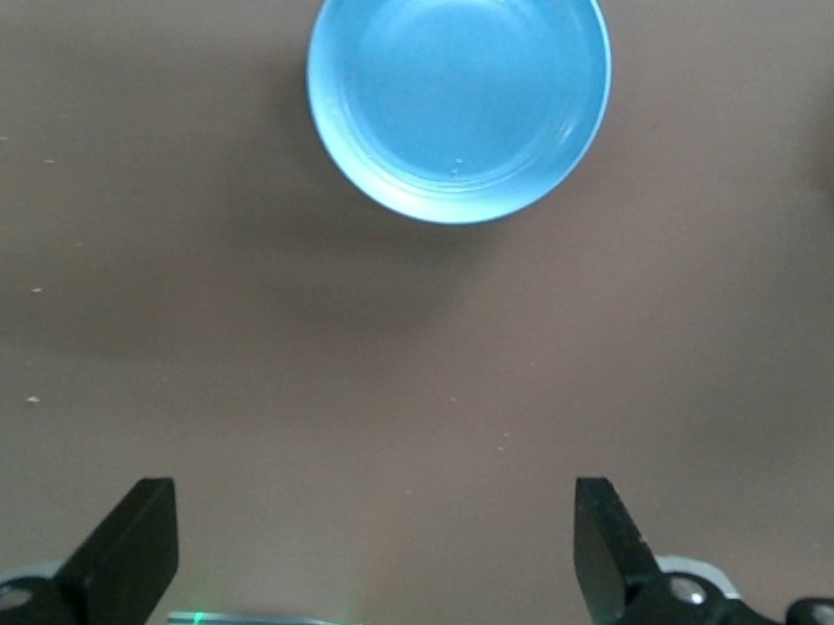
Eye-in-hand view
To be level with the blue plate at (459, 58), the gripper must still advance 30 cm.
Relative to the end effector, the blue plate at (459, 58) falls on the right.
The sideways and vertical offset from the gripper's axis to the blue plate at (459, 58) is 4 cm to the right and 16 cm up.
